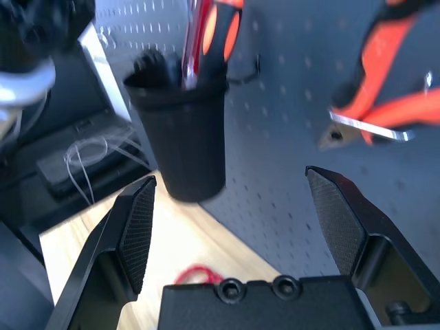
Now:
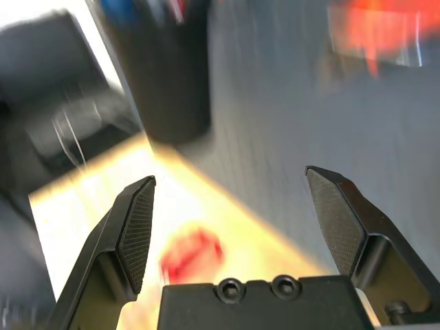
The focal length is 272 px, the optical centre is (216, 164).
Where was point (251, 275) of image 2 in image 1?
hidden
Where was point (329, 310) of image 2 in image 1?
on the gripper
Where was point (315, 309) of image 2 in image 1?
on the gripper
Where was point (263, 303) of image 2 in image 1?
on the gripper
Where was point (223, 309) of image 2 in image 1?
on the gripper
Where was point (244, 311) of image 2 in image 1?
on the gripper
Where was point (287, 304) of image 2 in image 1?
on the gripper
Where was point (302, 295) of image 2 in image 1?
on the gripper
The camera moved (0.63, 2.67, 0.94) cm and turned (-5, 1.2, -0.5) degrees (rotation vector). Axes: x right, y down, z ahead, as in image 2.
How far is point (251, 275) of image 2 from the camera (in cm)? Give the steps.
In image 1: hidden, so can't triangulate
Depth ≈ 36.2 cm
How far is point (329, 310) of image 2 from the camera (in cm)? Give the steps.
In image 1: it moves with the camera, so can't triangulate
Depth ≈ 5.9 cm
